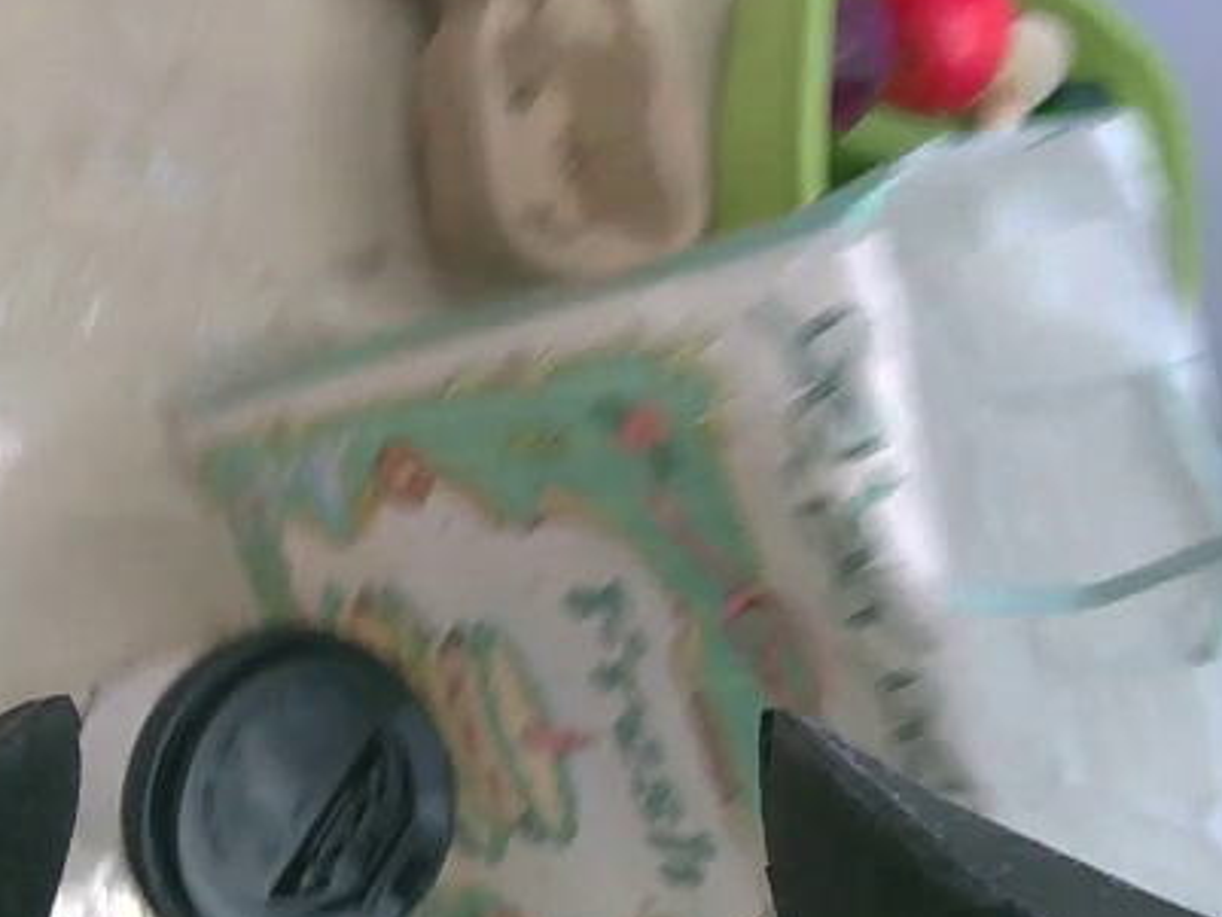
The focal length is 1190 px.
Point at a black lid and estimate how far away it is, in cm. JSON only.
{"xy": [287, 796], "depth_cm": 29.4}
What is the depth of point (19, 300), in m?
0.375
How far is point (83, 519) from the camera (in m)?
0.385
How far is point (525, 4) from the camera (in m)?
0.417
